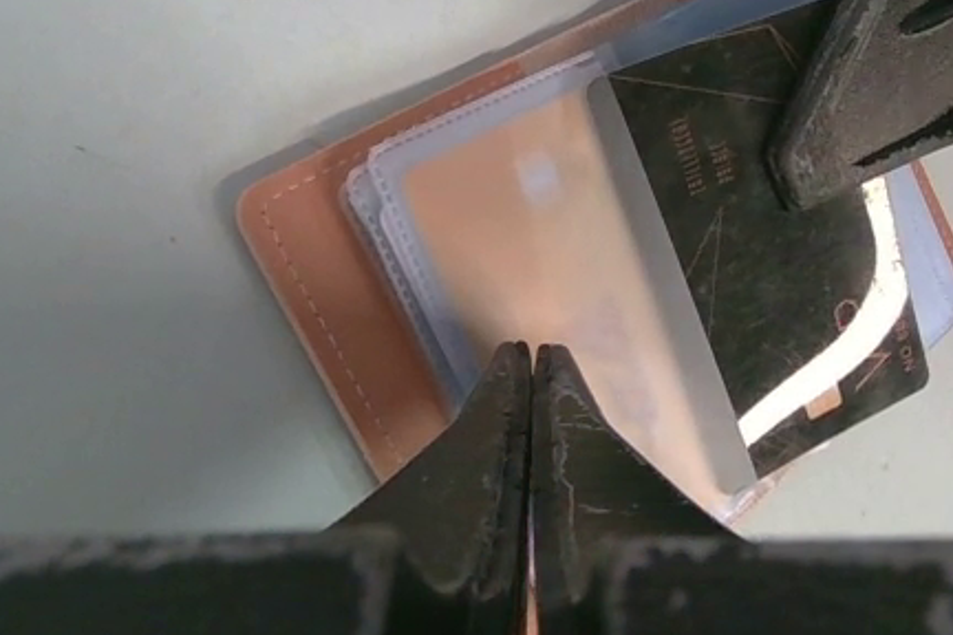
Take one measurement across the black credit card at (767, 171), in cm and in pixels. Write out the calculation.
Real span ≈ 8.3 cm
Edges: (719, 37), (857, 421)
Span in the image = √((857 - 719)² + (421 - 37)²) = 408 px
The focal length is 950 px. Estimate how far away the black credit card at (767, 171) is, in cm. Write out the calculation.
Depth = focal length · real span / span in the image = 950 · 8.3 / 408 = 19.3 cm
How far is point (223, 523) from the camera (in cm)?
13.5
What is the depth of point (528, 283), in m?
0.162
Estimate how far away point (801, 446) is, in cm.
19.1
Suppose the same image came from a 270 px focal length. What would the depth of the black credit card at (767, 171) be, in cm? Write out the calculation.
Depth = focal length · real span / span in the image = 270 · 8.3 / 408 = 5.5 cm
